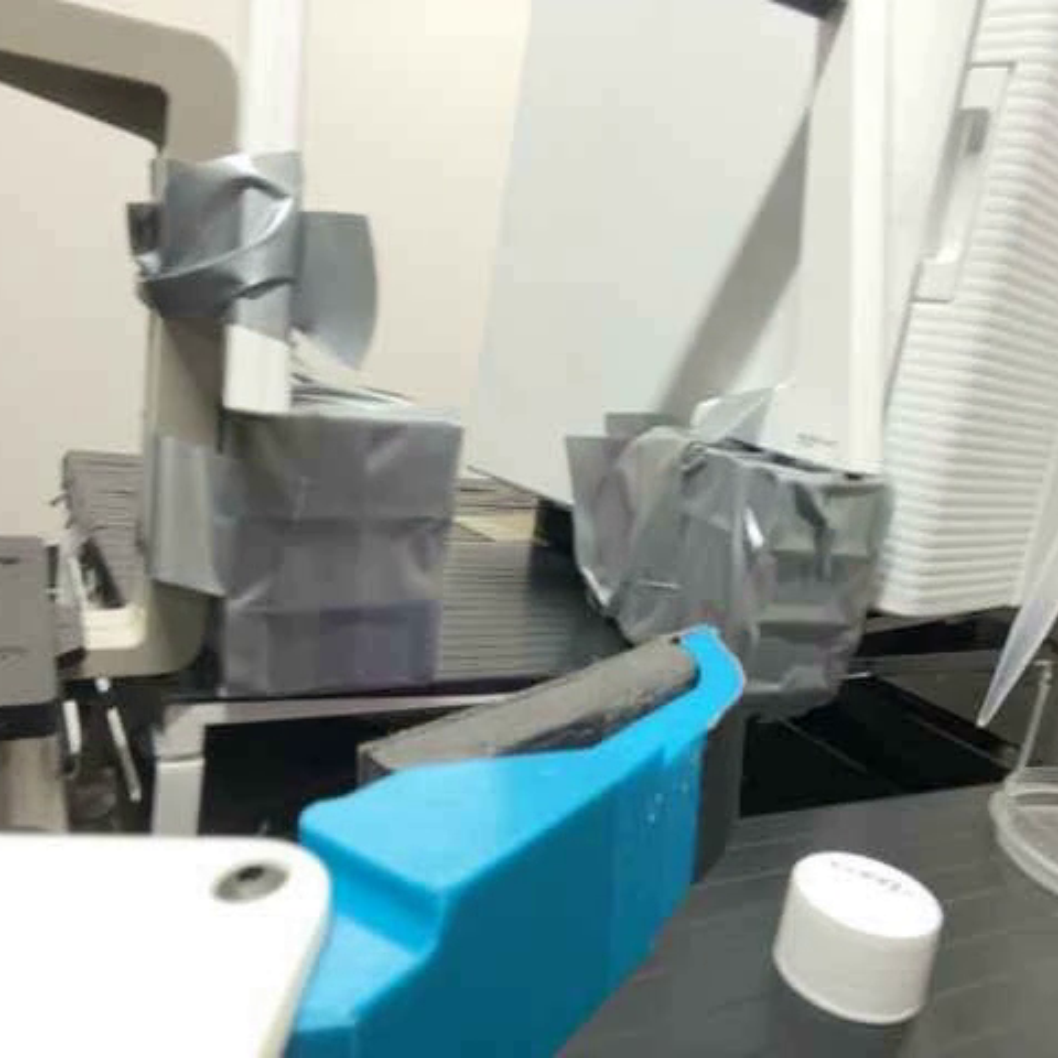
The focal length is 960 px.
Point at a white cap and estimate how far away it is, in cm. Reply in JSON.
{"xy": [858, 926], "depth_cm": 24.6}
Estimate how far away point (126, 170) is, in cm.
99.6
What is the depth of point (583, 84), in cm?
65.0
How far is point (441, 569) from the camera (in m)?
0.399
